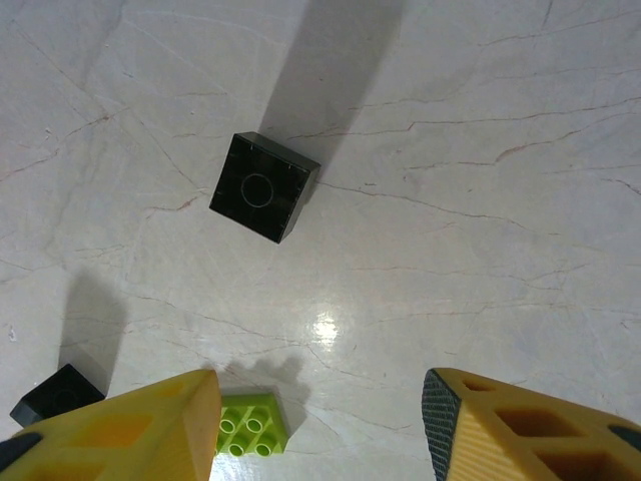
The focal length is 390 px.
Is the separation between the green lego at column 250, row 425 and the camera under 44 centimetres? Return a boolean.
true
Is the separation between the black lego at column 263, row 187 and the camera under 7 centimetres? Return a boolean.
false
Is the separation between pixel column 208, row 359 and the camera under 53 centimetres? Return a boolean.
true
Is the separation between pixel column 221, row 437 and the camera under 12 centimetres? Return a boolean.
false
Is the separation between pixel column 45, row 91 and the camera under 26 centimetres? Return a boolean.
true
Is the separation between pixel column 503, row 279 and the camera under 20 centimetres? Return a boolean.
true
